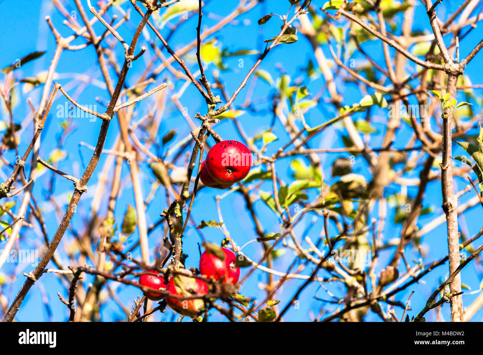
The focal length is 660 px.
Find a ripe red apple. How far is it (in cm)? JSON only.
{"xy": [228, 162], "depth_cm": 86.4}
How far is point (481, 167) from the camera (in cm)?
86.6
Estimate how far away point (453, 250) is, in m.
0.849
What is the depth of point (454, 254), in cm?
84.7
